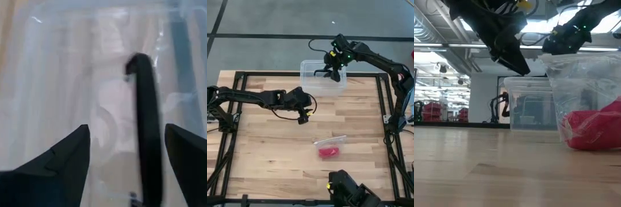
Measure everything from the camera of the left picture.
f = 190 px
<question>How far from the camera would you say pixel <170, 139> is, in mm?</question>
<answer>96 mm</answer>
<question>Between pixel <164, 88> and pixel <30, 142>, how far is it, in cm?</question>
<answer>23.1 cm</answer>
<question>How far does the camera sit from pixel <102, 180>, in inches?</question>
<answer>10.6 in</answer>
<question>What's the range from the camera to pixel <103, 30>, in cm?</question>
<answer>34.8 cm</answer>
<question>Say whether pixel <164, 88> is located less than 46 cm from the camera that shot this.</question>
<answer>Yep</answer>
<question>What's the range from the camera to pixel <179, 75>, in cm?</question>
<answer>31.1 cm</answer>
